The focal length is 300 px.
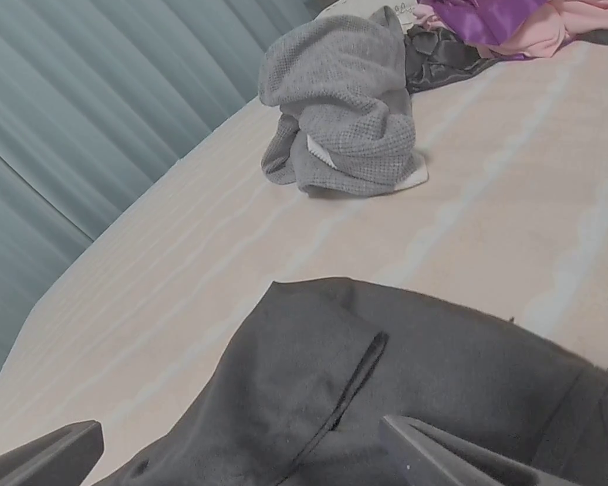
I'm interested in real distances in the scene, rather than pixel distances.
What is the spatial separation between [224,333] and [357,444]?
0.427 feet

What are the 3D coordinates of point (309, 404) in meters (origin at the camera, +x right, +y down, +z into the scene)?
(0.005, 0.076, 0.133)

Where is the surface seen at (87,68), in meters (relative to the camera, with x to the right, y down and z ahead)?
(-0.849, -0.765, 0.970)

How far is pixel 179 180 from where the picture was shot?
723 millimetres

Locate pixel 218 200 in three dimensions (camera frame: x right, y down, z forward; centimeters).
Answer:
(-12.1, -6.2, 42.2)

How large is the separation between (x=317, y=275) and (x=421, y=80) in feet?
0.870

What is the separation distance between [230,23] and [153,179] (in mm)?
784

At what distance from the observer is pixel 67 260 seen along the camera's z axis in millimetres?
1215

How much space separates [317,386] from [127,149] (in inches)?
54.44

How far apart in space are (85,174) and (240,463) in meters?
1.437

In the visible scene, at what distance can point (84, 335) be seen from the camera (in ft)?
1.191

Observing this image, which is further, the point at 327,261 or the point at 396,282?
the point at 327,261

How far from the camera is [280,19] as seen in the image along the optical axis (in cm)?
127.8

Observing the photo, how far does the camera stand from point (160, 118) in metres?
1.185

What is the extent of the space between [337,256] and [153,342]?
0.614ft

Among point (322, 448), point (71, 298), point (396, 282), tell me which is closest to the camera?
point (322, 448)

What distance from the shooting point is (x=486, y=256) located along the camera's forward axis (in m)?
0.152

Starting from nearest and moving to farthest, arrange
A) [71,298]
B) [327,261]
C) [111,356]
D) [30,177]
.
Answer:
[327,261] → [111,356] → [71,298] → [30,177]

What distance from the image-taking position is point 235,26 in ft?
3.827

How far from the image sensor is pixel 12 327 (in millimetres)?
1184

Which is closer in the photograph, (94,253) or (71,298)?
(71,298)

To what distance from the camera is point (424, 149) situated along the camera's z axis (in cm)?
24.8
